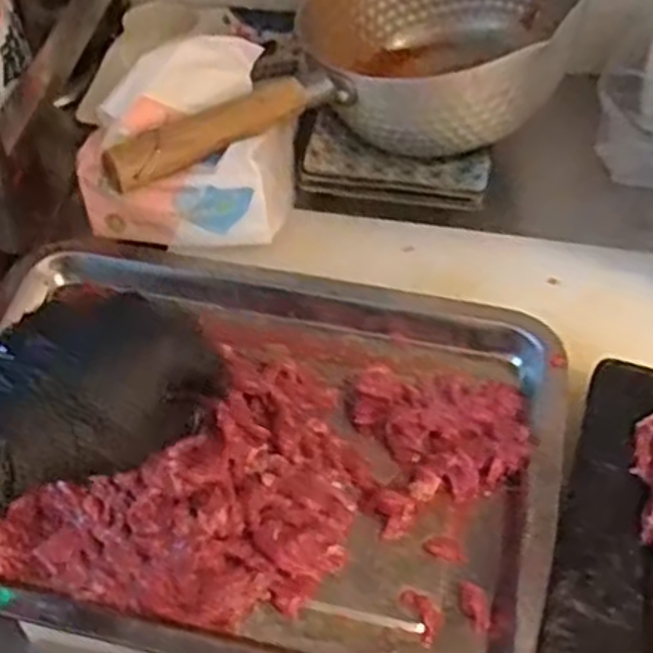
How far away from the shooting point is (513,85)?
592 millimetres

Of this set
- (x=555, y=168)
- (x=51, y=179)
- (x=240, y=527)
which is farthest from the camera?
(x=555, y=168)

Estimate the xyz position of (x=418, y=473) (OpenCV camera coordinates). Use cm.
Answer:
(5.1, 8.3, 47.1)

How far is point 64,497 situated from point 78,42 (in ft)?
1.310

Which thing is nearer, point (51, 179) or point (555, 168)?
point (51, 179)

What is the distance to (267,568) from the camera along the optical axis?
0.419 meters

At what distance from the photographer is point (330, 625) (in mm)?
418

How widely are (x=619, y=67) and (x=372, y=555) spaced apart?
435 mm

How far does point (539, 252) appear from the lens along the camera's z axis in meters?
0.620

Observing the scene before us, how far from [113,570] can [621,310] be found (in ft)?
1.158

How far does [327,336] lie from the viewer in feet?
1.794

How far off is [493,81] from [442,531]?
29.0 cm

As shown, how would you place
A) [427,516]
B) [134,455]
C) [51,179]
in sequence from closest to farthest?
1. [134,455]
2. [427,516]
3. [51,179]

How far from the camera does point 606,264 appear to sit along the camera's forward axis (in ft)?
2.008

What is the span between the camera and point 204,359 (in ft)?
1.374

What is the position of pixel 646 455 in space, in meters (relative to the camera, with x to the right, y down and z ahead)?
(0.170, 0.071, 0.469)

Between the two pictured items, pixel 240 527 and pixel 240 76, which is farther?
pixel 240 76

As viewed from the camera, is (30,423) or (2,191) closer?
(30,423)

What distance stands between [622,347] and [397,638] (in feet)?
0.763

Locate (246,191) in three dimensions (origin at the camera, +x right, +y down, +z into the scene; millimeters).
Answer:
(-54, -85, 570)

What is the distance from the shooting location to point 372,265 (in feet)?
1.935

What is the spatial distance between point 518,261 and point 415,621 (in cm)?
28.0

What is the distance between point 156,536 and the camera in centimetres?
42.4
